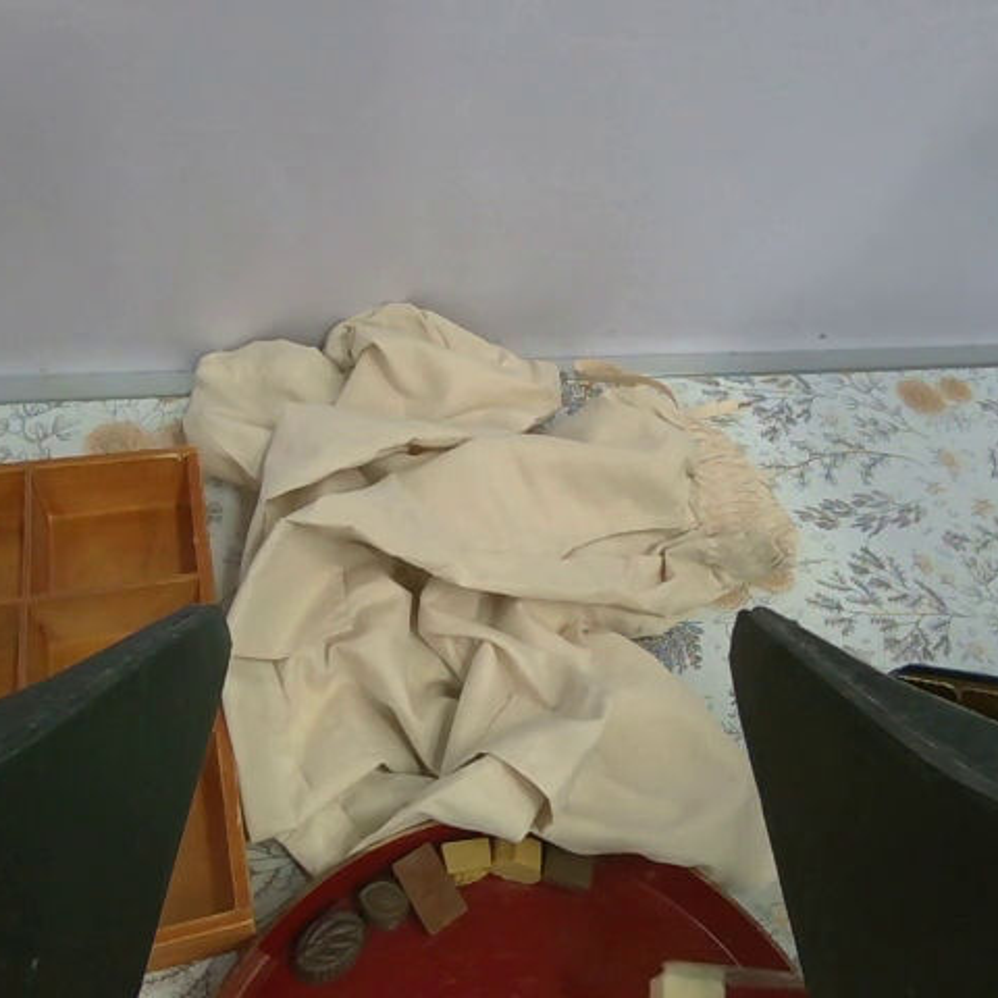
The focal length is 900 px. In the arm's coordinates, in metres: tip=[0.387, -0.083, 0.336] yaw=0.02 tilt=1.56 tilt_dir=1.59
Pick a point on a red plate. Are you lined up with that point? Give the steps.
Red plate: at (541, 940)
Spot straight below the gripper: below the image
Error right in the image ≈ 0.083 m
Error up in the image ≈ 0.029 m
Image right, in the arm's axes = (cos(yaw), sin(yaw)) = (cos(0.02), sin(0.02)) = (1.000, 0.020)
Image up, in the arm's axes = (-sin(yaw), cos(yaw)) = (-0.020, 1.000)
Move = error right × image right + error up × image up = 0.083 × (1.000, 0.020) + 0.029 × (-0.020, 1.000) = (0.082, 0.031) m
Goal = tip + move = (0.387, -0.083) + (0.082, 0.031) = (0.469, -0.052) m
Length of the move = √(0.082² + 0.031²) = 0.088 m
Lined up (within 0.02 m)? 0.088 ≥ 0.02, so no
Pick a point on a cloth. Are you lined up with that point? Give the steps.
Cloth: at (473, 549)
Spot straight below the gripper: below the image
Error right in the image ≈ 0.037 m
Error up in the image ≈ 0.211 m
Image right, in the arm's axes = (cos(yaw), sin(yaw)) = (cos(0.02), sin(0.02)) = (1.000, 0.020)
Image up, in the arm's axes = (-sin(yaw), cos(yaw)) = (-0.020, 1.000)
Move = error right × image right + error up × image up = 0.037 × (1.000, 0.020) + 0.211 × (-0.020, 1.000) = (0.033, 0.212) m
Goal = tip + move = (0.387, -0.083) + (0.033, 0.212) = (0.420, 0.129) m
Length of the move = √(0.033² + 0.212²) = 0.215 m
Lined up (within 0.02 m)? 0.215 ≥ 0.02, so no
